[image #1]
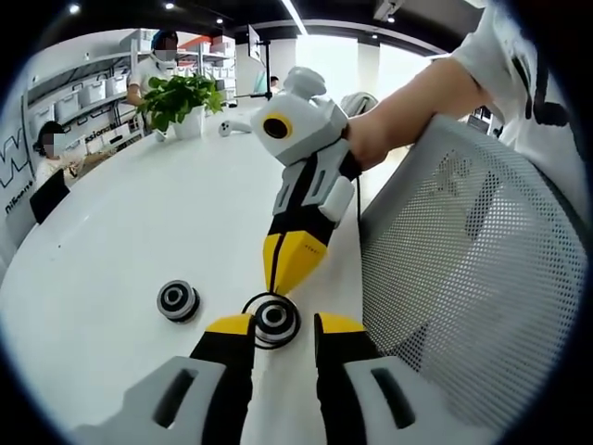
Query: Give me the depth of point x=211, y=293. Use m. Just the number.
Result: 0.178
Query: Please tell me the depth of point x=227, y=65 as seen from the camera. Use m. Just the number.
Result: 2.974
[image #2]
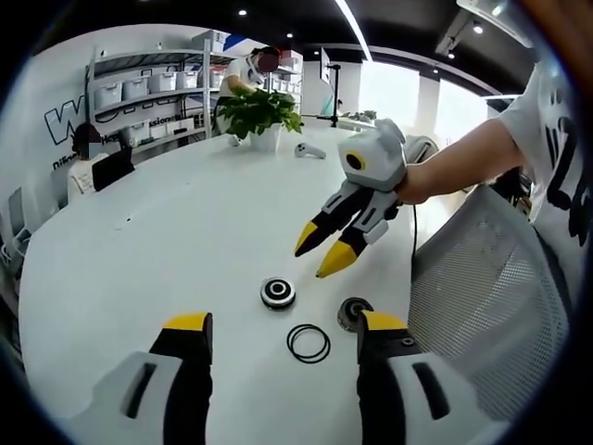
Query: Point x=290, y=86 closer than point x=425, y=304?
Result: no
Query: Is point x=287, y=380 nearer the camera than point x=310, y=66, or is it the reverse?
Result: point x=287, y=380
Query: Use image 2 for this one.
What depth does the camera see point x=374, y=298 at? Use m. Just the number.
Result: 0.241
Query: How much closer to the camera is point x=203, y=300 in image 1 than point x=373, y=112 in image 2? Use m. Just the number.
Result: 3.232
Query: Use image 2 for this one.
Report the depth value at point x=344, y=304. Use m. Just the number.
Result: 0.213
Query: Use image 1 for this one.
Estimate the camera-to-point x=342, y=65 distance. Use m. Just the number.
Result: 3.543
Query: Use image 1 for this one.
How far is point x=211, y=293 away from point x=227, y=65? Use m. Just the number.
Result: 4.677
